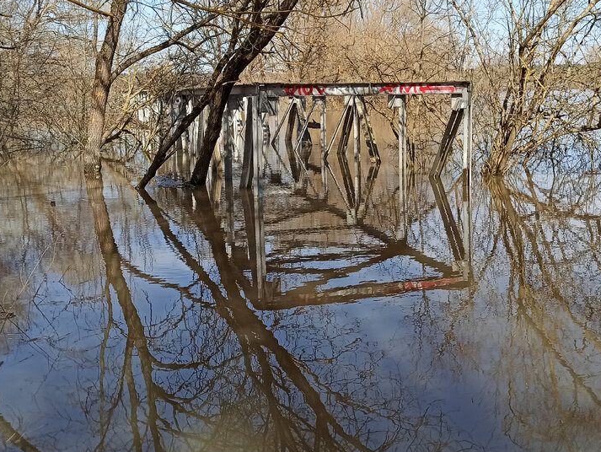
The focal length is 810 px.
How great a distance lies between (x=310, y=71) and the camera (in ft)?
67.0

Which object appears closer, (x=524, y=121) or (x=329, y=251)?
(x=329, y=251)

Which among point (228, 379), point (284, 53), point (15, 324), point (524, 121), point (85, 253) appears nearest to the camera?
point (228, 379)

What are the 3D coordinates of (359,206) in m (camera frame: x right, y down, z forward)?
(0.90, -0.31, 12.43)

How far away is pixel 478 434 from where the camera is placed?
4.01 meters

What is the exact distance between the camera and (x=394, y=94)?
14240 mm

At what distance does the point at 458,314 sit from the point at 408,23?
63.1ft

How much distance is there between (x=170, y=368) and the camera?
521cm

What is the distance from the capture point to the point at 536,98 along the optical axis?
562 inches

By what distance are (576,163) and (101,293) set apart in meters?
13.2

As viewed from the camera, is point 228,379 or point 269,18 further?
point 269,18

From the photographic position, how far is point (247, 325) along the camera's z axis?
6.07 meters

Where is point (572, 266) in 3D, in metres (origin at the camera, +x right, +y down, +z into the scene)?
(2.57, 0.38, 7.65)

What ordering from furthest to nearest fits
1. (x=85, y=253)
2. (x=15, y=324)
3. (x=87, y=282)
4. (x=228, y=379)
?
(x=85, y=253)
(x=87, y=282)
(x=15, y=324)
(x=228, y=379)

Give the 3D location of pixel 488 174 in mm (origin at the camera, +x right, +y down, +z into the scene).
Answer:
(3607, -995, 15480)

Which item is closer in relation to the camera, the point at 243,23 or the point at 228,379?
the point at 228,379

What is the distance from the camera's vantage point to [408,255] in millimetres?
8411

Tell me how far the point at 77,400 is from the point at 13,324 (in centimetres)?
192

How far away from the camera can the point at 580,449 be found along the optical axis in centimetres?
382

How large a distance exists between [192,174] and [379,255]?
725 cm

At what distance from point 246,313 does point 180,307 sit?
0.61 m

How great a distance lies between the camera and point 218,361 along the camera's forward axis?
5295mm

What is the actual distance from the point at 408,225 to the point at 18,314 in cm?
523
